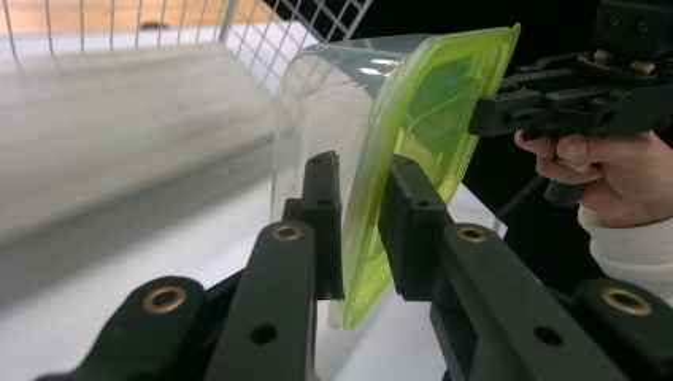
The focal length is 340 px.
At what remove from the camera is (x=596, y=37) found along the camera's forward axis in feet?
0.761

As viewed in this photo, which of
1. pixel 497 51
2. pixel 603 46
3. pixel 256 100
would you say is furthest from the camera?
pixel 256 100

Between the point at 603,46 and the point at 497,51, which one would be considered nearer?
the point at 497,51

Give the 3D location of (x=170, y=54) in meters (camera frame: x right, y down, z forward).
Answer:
(-0.185, -0.152, 0.385)

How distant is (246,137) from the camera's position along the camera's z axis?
1.204 ft

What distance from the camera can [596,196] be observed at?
0.257 m

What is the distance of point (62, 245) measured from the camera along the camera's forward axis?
23.6 cm

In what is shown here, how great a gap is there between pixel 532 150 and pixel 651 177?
0.074 metres

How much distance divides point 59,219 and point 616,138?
370 mm

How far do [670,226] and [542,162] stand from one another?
0.311 feet

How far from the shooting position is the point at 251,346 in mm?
48

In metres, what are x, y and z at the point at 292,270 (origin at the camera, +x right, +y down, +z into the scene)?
(-0.008, 0.015, 0.064)

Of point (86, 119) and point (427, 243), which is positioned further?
point (86, 119)

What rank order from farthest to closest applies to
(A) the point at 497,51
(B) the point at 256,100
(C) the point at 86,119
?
1. (B) the point at 256,100
2. (C) the point at 86,119
3. (A) the point at 497,51

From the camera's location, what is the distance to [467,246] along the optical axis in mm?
72

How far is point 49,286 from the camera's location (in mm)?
219

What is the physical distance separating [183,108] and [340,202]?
0.315m

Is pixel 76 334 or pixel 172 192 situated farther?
pixel 172 192

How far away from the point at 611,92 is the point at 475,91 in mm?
78

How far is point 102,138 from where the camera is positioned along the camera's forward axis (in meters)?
0.283

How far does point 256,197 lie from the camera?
1.123ft

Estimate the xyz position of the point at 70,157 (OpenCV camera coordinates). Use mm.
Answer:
(-203, -24, 261)

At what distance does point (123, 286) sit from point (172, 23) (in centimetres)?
33.2
